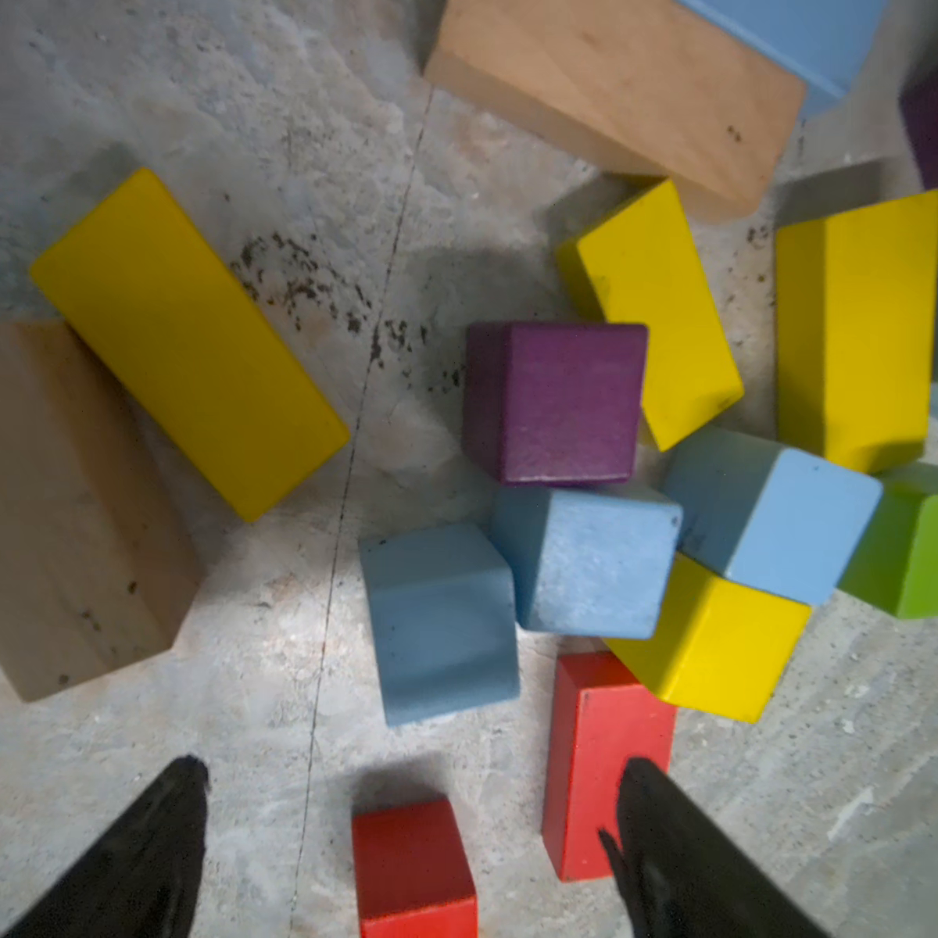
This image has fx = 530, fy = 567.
The side offset from the fingertips to the wooden block at (18, 503) works out to 66 millimeters to the left.
The side offset from the fingertips to the blue brick at (807, 32) works out to 79 millimeters to the right.
To point right at the blue brick at (807, 32), the image-frame shift for the gripper is up.
In the gripper frame, the vertical correction needed to align with the red cube at (413, 868) is 57 millimeters down.
For the fingertips to be even with the red cube at (413, 868), the arm must advance 16 millimeters.
